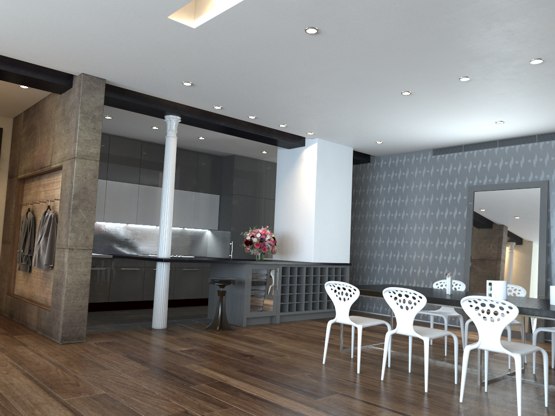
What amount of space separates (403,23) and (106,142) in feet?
19.5

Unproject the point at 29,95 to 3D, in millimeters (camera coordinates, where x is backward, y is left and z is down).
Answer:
(-6317, 3259, -1485)

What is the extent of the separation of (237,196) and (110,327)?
160 inches

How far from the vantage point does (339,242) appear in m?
8.26

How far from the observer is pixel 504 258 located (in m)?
7.23

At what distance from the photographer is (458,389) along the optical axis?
13.4ft

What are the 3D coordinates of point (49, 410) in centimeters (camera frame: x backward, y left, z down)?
(-314, 149, 132)

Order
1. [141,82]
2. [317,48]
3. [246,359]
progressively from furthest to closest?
[141,82], [246,359], [317,48]

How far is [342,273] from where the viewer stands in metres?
8.52

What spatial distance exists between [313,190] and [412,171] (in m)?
2.02

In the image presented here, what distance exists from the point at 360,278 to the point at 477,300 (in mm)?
5712

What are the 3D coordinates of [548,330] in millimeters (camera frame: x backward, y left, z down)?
(-4705, -2650, 1196)

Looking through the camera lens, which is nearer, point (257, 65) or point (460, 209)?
point (257, 65)

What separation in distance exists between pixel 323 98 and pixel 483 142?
131 inches

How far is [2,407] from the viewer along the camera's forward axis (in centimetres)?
315

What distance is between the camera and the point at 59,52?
484cm

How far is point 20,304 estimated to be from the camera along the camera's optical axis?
6.34 meters

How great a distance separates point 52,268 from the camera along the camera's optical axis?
5866 mm

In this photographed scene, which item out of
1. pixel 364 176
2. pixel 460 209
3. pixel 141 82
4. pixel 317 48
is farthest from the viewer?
pixel 364 176

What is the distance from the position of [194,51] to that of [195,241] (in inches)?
226

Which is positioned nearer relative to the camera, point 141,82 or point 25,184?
point 141,82

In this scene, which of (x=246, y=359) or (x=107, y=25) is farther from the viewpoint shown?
(x=246, y=359)

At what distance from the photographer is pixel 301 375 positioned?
4311 mm
